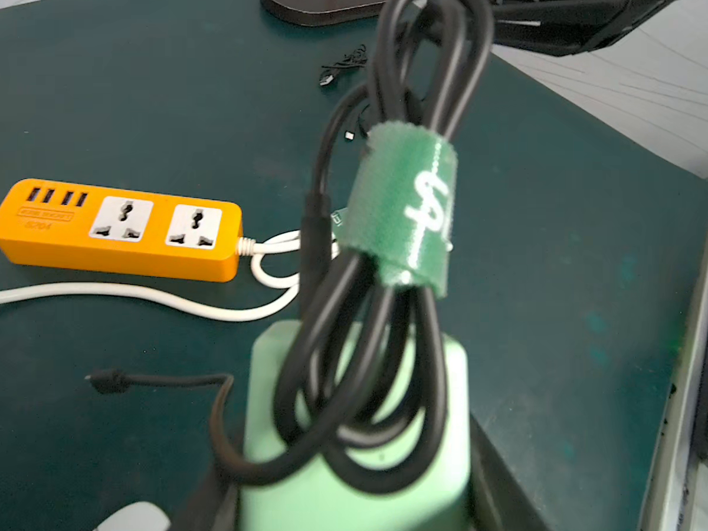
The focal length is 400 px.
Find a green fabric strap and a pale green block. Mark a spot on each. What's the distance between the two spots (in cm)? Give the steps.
Green fabric strap: at (402, 198), depth ≈ 6.9 cm
Pale green block: at (311, 525), depth ≈ 6.9 cm
Difference across the image ≈ 5.6 cm
Depth difference = 6.9 - 6.9 = 0.0 cm
Distance = sqrt(difference across the image^2 + depth difference^2) = sqrt(5.6^2 + 0.0^2) = 5.6 cm
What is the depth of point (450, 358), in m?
0.07
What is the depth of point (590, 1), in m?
0.17
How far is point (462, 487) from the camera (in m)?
0.07
